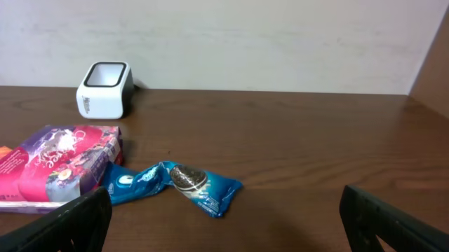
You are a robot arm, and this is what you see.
> How far forward must the end effector still travel before its fingertips come level with the white scanner at (105, 89), in inches?
About 13.8 inches
> So how far away from us is the Oreo pack at (184, 183) in this picture, in inches?
About 10.7 inches
> How much do the fingers need to go left or right to get in line with the Oreo pack at (184, 183), in inches?
1.8 inches left
> Looking at the gripper, is the white scanner at (105, 89) off to its left or its right?
Left
